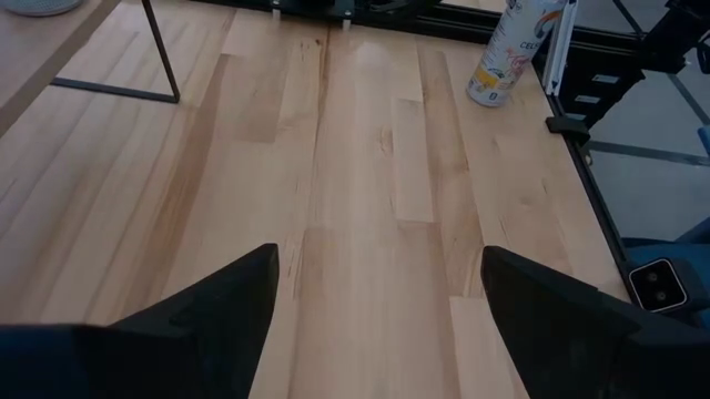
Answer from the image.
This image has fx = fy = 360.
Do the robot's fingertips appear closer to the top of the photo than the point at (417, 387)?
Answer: yes
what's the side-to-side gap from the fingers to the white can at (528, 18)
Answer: right: 17.8 cm
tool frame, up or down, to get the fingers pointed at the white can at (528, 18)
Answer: up
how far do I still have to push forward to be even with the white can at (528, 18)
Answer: around 34.4 cm
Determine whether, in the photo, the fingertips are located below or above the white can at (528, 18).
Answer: below
